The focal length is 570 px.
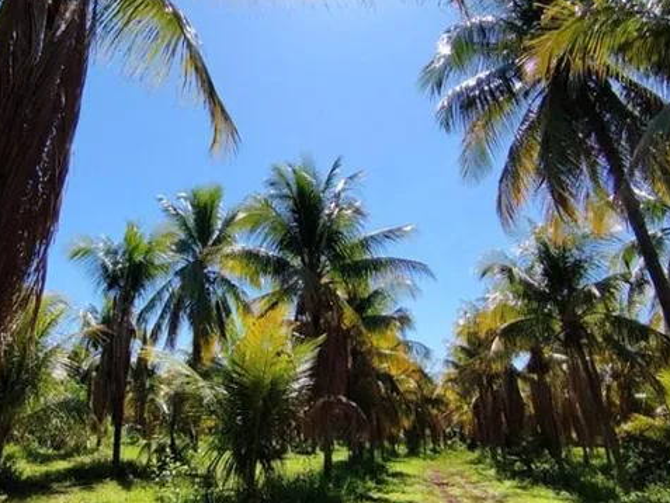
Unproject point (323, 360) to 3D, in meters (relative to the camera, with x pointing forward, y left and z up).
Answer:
(15.77, 0.38, -2.96)

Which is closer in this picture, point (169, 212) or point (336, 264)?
point (336, 264)

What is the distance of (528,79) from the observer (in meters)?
8.94

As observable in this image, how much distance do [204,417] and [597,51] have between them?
26.0 feet

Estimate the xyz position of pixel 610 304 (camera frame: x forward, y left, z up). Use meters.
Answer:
(18.72, -8.25, -1.58)

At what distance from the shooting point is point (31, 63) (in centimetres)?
328

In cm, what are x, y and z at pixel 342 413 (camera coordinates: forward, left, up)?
(1487, -10, -413)

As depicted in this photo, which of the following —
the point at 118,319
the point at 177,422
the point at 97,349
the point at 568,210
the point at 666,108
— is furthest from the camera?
the point at 97,349

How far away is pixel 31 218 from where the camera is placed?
3232 millimetres

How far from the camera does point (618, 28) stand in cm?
701

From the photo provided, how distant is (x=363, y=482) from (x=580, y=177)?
10492 mm

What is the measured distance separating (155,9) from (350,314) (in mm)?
11840

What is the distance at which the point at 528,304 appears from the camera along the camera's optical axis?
19637 millimetres

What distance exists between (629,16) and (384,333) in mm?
16152

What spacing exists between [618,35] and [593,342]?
13710mm

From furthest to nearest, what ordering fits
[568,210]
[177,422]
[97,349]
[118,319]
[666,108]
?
1. [97,349]
2. [118,319]
3. [177,422]
4. [568,210]
5. [666,108]

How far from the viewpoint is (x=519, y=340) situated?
2090cm

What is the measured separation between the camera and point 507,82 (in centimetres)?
1292

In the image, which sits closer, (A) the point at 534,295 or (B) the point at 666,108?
(B) the point at 666,108

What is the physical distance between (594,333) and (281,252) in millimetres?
11284

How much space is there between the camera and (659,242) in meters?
16.9

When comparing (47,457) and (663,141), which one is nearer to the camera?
(663,141)

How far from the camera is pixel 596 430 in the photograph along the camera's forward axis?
31.0 m
